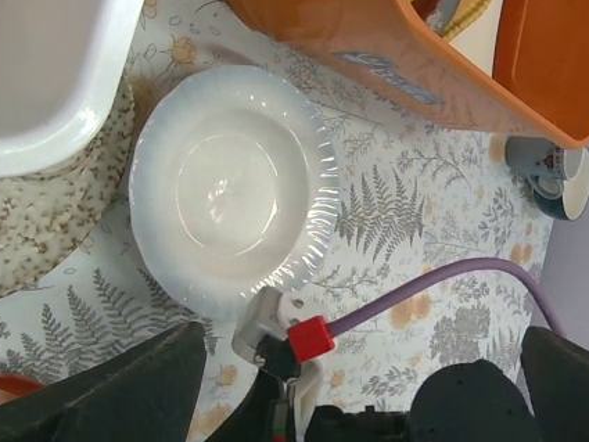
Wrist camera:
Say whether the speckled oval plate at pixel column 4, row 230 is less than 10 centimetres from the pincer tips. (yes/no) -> No
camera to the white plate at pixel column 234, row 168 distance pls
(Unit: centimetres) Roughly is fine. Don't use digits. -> Forty-one centimetres
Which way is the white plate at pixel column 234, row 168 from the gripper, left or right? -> Left
